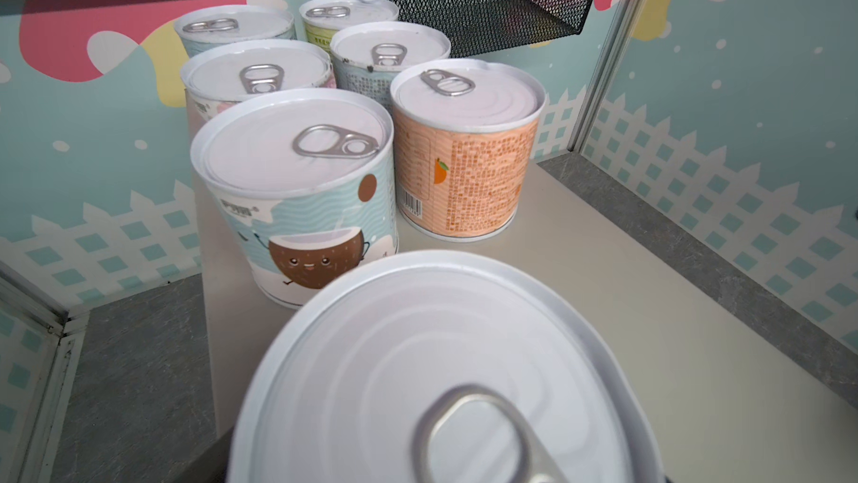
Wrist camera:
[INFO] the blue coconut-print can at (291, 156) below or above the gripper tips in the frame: above
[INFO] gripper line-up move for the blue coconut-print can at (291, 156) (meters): left by 0.047; up by 0.059
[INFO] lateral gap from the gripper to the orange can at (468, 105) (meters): right by 0.023
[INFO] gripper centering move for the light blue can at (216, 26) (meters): left by 0.136; up by 0.109
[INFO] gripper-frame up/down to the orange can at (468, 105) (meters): up by 0.071
